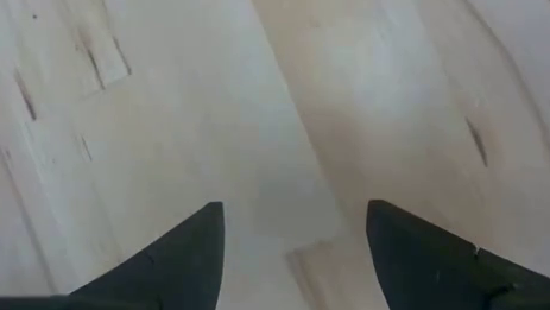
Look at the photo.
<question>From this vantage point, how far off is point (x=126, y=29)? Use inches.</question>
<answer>I'd say 5.0 inches.</answer>
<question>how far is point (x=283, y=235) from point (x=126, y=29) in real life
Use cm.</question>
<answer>Best guess: 8.6 centimeters.</answer>
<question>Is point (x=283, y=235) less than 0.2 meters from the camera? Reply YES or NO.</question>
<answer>YES.</answer>
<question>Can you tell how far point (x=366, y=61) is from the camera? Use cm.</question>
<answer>Point (x=366, y=61) sits about 12.2 centimeters away.</answer>
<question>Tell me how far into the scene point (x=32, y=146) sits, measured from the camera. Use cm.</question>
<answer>The camera is 13.1 centimeters from point (x=32, y=146).</answer>
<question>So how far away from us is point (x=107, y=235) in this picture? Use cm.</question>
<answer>Roughly 12.9 centimeters.</answer>
